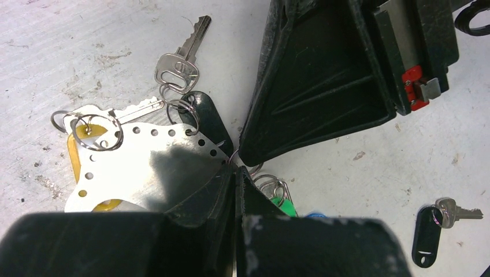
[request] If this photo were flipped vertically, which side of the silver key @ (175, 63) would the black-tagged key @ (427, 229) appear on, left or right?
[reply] right
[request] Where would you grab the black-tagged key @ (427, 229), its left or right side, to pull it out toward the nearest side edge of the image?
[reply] right
